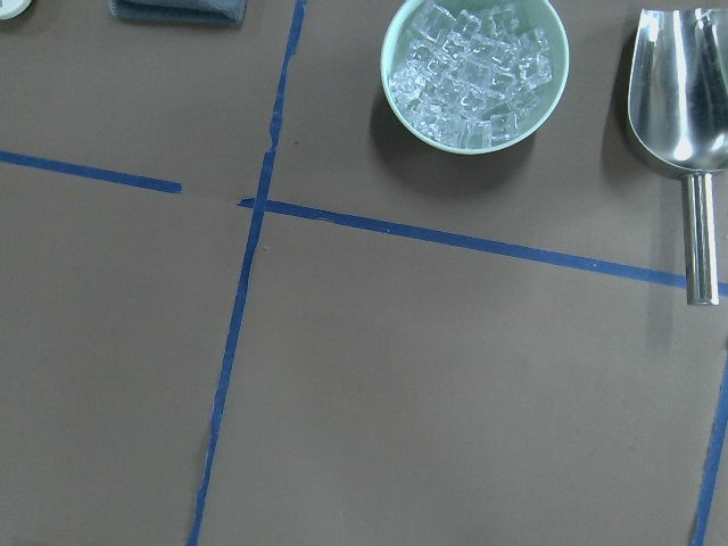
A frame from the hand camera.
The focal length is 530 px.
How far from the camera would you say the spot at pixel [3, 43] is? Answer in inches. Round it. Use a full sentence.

The scene depth at the spot at pixel [3, 43] is 19 inches.

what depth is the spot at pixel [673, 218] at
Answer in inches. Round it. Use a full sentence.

Relative to the camera, the spot at pixel [673, 218] sits at a depth of 17 inches.

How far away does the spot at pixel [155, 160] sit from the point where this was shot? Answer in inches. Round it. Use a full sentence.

Seen from the camera, the spot at pixel [155, 160] lies at a depth of 18 inches.

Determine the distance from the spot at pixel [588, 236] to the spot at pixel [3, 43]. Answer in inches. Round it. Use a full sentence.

From the spot at pixel [588, 236] to the spot at pixel [3, 43] it is 21 inches.

